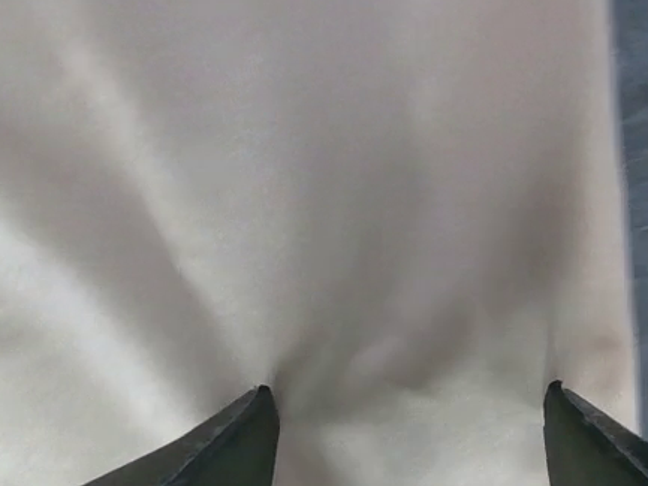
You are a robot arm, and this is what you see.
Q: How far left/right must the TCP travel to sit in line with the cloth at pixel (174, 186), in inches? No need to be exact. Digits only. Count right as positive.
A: -2
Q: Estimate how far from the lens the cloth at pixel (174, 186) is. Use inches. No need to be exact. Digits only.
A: 6
